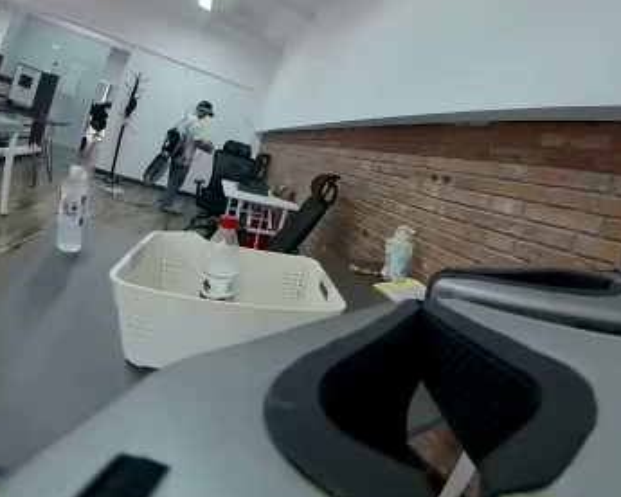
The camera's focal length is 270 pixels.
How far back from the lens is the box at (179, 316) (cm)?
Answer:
41.9 cm.
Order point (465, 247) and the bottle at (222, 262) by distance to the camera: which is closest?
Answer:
The bottle at (222, 262).
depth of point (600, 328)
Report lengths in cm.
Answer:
6.3 cm.
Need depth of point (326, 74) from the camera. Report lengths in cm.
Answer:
196.8 cm.
